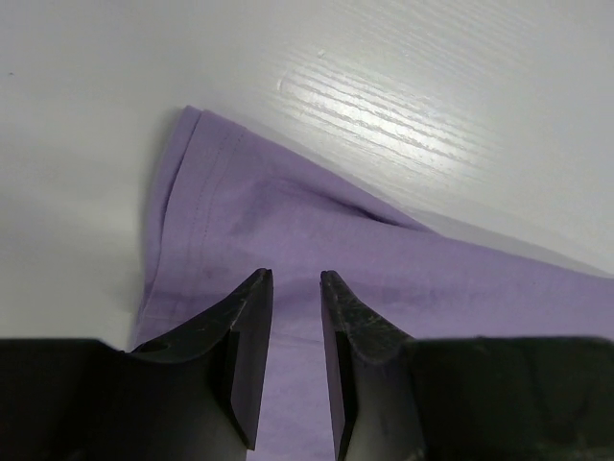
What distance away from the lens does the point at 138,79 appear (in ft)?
0.576

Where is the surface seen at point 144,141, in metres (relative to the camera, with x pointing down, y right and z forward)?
(-0.045, -0.078, 0.182)

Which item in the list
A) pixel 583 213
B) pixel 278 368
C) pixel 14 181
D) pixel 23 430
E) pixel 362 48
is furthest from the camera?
pixel 583 213

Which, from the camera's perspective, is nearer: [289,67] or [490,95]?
[289,67]

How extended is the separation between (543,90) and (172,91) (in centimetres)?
22.0

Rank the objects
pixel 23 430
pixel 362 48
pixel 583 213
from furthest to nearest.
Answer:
1. pixel 583 213
2. pixel 362 48
3. pixel 23 430

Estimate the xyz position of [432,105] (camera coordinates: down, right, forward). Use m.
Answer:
(-0.074, 0.075, 0.211)

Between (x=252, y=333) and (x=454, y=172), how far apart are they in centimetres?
17.3

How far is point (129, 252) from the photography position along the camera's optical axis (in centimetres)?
19.2

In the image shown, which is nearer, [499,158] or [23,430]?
[23,430]

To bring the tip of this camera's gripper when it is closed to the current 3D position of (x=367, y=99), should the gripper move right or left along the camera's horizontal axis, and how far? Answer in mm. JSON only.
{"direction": "right", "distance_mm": 42}

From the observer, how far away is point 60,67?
0.168 m

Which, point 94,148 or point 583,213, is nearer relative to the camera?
point 94,148

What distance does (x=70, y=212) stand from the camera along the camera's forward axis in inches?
7.16

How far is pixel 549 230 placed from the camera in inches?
9.76

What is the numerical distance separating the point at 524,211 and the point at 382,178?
106 mm

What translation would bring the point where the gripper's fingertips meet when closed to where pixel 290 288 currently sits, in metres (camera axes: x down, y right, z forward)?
(0.015, -0.001, 0.062)

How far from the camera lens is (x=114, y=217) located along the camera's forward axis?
18.7 centimetres

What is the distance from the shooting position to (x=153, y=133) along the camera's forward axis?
0.597ft

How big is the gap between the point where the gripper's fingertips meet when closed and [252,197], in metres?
0.061

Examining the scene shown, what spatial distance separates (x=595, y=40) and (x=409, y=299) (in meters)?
0.200

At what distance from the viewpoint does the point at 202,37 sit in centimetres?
17.8

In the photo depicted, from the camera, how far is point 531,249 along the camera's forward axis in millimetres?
248

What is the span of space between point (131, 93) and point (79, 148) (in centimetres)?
3.6

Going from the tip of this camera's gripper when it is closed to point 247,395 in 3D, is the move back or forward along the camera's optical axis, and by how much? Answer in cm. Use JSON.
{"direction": "back", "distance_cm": 5.4}

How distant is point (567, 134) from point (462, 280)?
11.8 centimetres

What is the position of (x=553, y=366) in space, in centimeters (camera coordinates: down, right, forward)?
(1.1, 2.1, 3.0)
